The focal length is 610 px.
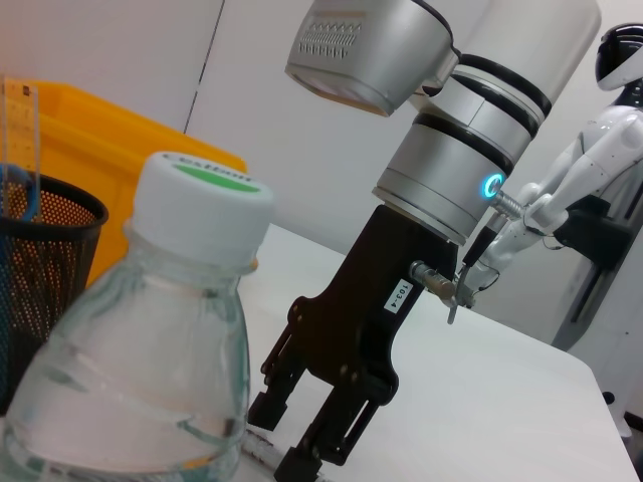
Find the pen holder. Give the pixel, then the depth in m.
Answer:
[45,261], 0.292 m

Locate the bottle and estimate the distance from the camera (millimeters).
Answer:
(172, 332), 143 millimeters

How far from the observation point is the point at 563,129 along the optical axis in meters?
2.19

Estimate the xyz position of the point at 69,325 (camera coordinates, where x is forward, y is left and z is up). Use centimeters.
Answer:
(14.5, 5.7, -1.9)

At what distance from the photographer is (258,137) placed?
83.0 cm

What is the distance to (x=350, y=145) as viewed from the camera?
0.81 metres

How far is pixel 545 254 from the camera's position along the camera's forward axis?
1.98 metres

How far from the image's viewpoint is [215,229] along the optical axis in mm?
136

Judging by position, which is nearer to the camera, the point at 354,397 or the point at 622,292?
the point at 354,397

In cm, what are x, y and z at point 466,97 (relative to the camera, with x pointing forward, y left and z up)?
(31.0, -7.7, 7.4)

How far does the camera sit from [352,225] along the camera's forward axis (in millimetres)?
835

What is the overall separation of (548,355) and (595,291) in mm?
1213

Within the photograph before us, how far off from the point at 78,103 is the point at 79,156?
0.15 meters

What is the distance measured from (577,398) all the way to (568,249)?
146.0 centimetres

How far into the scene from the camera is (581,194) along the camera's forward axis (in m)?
1.69

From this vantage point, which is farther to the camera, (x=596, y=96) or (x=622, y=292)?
(x=596, y=96)

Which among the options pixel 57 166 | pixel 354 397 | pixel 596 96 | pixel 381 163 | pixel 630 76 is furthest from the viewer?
pixel 596 96

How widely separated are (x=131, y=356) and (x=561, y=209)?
1730 millimetres

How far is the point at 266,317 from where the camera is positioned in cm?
52.9
